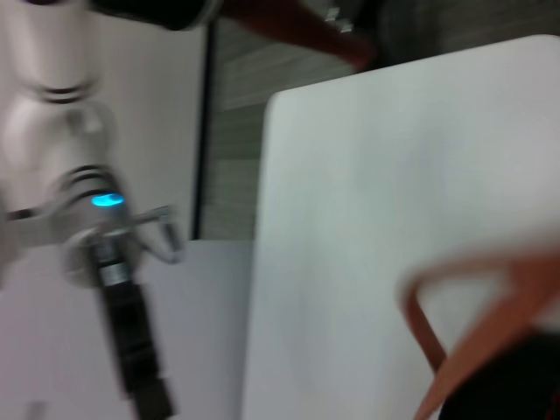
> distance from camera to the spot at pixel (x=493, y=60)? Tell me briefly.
Close to 16.4 inches.
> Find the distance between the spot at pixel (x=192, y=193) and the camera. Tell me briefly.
Somewhere near 117.6 inches.
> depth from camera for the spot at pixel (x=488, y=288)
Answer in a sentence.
I'd estimate 16.3 inches.
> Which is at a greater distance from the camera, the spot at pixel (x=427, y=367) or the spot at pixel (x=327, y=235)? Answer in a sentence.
The farther one is the spot at pixel (x=327, y=235).
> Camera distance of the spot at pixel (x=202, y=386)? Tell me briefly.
Looks like 29.8 inches.
